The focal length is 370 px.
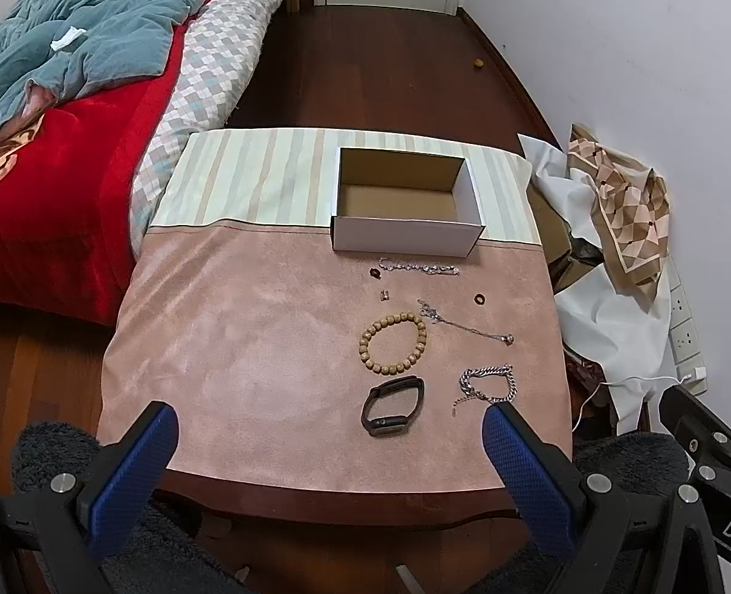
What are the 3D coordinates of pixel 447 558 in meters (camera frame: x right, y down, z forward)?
(0.196, 0.576, 0.660)

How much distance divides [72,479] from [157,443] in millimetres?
31

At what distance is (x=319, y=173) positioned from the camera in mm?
517

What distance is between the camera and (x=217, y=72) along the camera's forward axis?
0.624 meters

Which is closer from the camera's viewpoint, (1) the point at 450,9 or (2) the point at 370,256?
(2) the point at 370,256

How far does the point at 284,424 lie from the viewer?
361 millimetres

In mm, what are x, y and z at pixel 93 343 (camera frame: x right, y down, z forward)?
(-716, 125, 785)

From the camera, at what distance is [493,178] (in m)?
0.549

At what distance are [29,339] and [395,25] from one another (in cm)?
227.1

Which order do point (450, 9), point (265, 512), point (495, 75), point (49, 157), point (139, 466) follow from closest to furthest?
point (139, 466) < point (265, 512) < point (49, 157) < point (495, 75) < point (450, 9)

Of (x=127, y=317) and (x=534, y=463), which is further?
(x=127, y=317)

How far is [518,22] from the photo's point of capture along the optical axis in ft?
4.120

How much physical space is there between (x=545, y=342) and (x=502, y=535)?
0.565 m

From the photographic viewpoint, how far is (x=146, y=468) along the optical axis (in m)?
0.079

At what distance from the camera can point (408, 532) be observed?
685mm

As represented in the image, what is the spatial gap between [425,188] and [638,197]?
63.9 cm

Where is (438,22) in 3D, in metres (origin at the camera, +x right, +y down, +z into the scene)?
(0.495, -1.682, 1.798)

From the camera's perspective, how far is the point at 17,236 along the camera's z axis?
0.419 meters

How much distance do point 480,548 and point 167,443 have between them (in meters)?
0.851

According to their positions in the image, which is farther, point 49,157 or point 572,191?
point 572,191

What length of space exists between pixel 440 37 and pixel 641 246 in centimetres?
165.4

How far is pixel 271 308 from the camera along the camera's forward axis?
16.43 inches

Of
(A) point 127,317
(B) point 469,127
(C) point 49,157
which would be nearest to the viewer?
(A) point 127,317
